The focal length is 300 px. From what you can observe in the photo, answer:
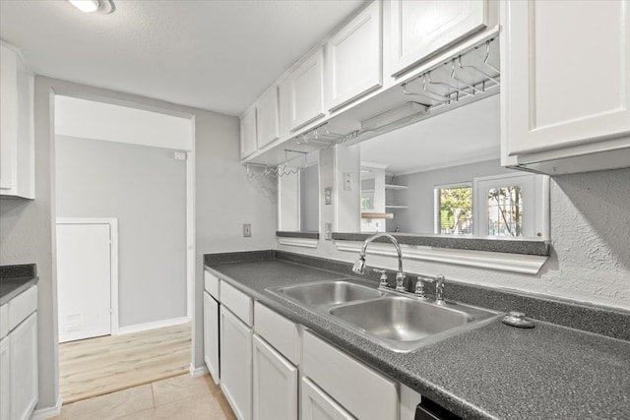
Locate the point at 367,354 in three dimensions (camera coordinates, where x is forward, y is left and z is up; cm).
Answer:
(79, -14, -38)

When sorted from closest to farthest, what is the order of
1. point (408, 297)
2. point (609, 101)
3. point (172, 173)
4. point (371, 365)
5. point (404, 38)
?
point (609, 101) → point (371, 365) → point (404, 38) → point (408, 297) → point (172, 173)

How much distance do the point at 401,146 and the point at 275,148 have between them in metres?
2.31

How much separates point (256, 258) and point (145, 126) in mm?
1695

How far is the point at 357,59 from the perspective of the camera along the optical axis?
131cm

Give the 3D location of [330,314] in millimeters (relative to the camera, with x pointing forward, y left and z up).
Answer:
(1106, -56, -381)

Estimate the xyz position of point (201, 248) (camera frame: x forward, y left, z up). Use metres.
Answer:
(2.47, 0.92, -0.31)

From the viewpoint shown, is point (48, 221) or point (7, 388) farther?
point (48, 221)

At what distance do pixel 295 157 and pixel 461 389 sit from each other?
2.00 metres

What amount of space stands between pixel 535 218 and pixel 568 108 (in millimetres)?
4092

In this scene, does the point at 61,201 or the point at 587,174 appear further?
the point at 61,201

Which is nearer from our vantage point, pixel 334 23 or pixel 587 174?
pixel 587 174

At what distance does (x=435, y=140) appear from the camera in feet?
12.0

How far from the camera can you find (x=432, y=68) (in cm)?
102

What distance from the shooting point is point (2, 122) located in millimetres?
1580

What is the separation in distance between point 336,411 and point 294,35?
1.64 metres

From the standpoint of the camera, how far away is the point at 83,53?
5.52 feet

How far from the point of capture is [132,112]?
2.62 meters

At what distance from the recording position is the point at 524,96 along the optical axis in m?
0.73

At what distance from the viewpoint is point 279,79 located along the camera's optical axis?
6.50 ft

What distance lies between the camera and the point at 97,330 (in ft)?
10.3

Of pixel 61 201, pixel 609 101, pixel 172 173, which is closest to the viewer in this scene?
pixel 609 101

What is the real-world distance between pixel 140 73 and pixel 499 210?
181 inches
